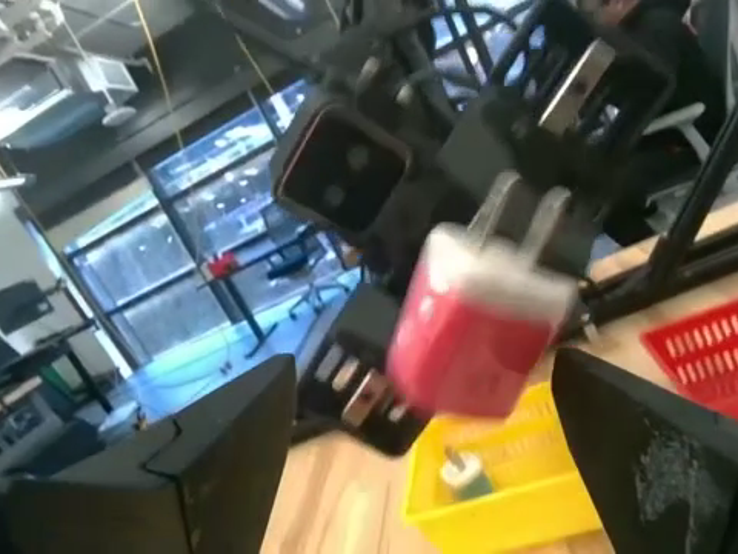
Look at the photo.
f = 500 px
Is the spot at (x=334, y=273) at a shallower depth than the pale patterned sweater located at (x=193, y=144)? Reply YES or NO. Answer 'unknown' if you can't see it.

unknown

Where in the image can you see an adapter? Answer 'unknown' if you can't see it.

(x=482, y=331)

Which one is less deep in the scene, the spot at (x=528, y=502) or the spot at (x=262, y=433)?

the spot at (x=262, y=433)

